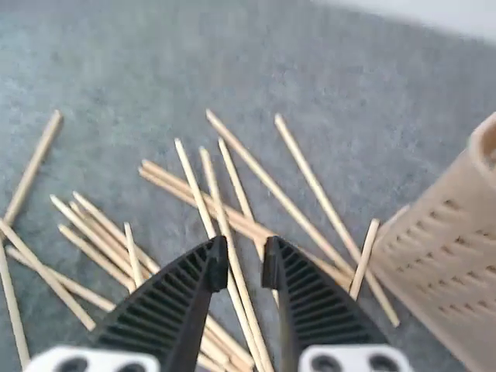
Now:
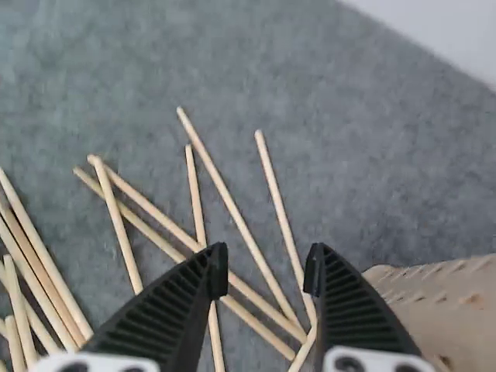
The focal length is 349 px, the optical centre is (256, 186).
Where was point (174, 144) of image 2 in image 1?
[208, 140]
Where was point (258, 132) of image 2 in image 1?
[277, 116]
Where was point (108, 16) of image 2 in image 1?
[139, 55]
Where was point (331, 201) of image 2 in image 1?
[353, 160]
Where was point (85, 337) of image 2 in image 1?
hidden
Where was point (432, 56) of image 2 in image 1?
[418, 26]
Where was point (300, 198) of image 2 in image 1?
[325, 162]
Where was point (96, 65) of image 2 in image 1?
[136, 93]
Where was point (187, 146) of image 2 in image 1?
[219, 139]
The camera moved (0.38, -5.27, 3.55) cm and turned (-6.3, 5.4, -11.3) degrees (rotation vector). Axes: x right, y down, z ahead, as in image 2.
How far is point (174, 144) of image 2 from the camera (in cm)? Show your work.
Match in image 1: (208, 140)
Lens distortion: small
Corrected for the turn = (208, 140) rotated by (6.3, -5.4, 11.3) degrees = (187, 87)
Parallax in y = 87 - 144 = -57 px
Pixels from centre = 87 - 186 = -99 px
Depth = (focal length * move down - pixels from centre * move ahead) / parallax = (349 * (-5.27) - (-99) * 3.55) / (-57) = (-1839.23 - (-351.45)) / (-57) = -1487.78 / (-57) = 26.1 cm
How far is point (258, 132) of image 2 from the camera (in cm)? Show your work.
Match in image 1: (277, 116)
Lens distortion: small
Corrected for the turn = (277, 116) rotated by (6.3, -5.4, 11.3) degrees = (262, 78)
Parallax in y = 78 - 132 = -54 px
Pixels from centre = 78 - 186 = -108 px
Depth = (focal length * move down - pixels from centre * move ahead) / parallax = (349 * (-5.27) - (-108) * 3.55) / (-54) = (-1839.23 - (-383.4)) / (-54) = -1455.83 / (-54) = 27.0 cm
